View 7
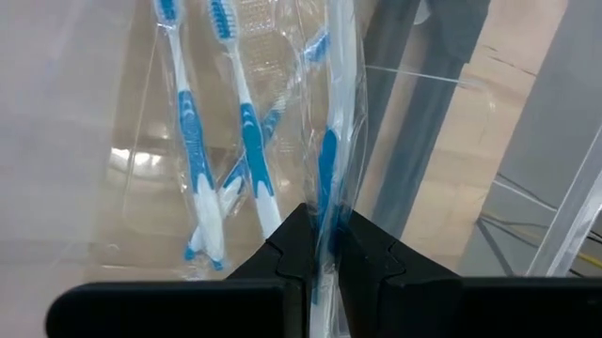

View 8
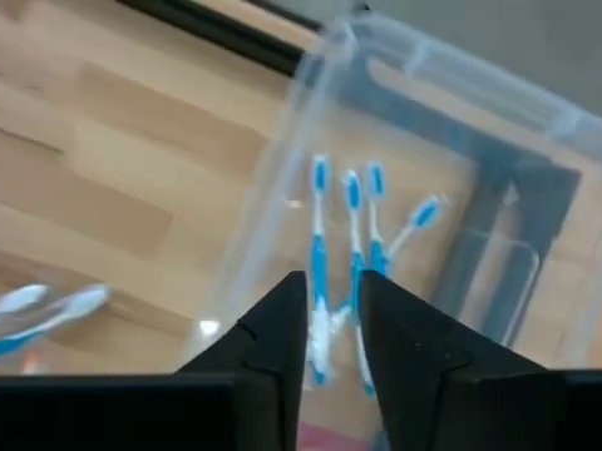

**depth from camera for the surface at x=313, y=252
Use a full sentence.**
The camera sees the surface at x=313, y=252 at a depth of 34 cm.

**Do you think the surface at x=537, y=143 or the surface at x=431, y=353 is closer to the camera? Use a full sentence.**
Of the surface at x=537, y=143 and the surface at x=431, y=353, the one in front from the camera's view is the surface at x=431, y=353.

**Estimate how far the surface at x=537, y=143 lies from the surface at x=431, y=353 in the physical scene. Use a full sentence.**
The distance separating the surface at x=431, y=353 and the surface at x=537, y=143 is roughly 34 cm.

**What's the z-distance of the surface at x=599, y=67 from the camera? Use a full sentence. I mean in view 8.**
The camera's distance to the surface at x=599, y=67 comes out to 124 cm.

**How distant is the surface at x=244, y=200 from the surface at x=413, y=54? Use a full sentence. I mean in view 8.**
A straight line from the surface at x=413, y=54 to the surface at x=244, y=200 would be 18 cm long.

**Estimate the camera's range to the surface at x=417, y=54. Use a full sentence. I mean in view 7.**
The distance from the camera to the surface at x=417, y=54 is 22 cm.

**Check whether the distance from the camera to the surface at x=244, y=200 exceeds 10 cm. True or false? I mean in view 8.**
true

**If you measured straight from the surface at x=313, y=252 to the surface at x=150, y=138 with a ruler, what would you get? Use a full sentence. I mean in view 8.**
Measured in 3D, the distance from the surface at x=313, y=252 to the surface at x=150, y=138 is 16 cm.

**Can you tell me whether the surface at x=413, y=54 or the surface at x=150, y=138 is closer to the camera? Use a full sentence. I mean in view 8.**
Of the surface at x=413, y=54 and the surface at x=150, y=138, the lower depth value goes to the surface at x=413, y=54.

